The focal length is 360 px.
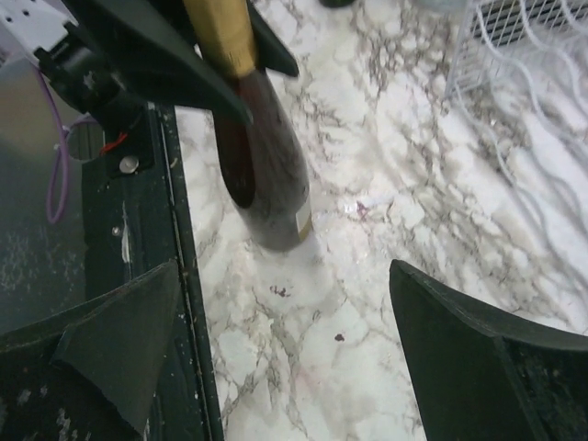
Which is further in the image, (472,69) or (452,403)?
(472,69)

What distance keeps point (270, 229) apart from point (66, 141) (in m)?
0.44

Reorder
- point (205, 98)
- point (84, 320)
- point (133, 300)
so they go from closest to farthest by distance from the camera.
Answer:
1. point (84, 320)
2. point (133, 300)
3. point (205, 98)

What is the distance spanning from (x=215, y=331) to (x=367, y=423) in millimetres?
184

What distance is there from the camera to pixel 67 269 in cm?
46.8

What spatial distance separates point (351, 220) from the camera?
425 mm

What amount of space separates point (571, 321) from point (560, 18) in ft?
1.27

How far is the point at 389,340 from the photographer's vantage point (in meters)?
0.37

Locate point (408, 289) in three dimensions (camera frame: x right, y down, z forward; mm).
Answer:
(38, 23, 121)

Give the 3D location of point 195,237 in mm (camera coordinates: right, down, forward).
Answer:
(-128, 18, 454)

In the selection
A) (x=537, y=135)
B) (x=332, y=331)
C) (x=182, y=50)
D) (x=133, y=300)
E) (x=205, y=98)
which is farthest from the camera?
(x=537, y=135)

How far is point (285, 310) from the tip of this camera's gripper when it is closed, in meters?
0.26

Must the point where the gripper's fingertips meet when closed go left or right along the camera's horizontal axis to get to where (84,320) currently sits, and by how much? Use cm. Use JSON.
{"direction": "left", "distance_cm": 4.6}

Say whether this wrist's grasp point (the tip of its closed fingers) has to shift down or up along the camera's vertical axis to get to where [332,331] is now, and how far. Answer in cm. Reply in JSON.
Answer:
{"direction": "down", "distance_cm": 9.4}

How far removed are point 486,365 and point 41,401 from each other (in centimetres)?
8.9

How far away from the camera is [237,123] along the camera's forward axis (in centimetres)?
21.2

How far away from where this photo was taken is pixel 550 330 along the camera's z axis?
7.5cm

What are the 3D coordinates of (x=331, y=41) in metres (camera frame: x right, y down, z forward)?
(0.052, -0.277, 0.547)

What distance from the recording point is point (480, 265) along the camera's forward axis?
0.38 metres

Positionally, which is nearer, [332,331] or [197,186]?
[332,331]

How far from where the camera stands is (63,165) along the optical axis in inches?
21.33

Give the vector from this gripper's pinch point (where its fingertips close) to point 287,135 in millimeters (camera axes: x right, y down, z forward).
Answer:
(-1, -77, 89)

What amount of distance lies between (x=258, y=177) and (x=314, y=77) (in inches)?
13.14

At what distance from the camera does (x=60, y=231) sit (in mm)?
494

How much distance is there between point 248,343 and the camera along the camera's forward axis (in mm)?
391

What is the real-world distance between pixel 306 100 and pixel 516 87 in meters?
0.27

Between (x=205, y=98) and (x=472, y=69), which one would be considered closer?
(x=205, y=98)
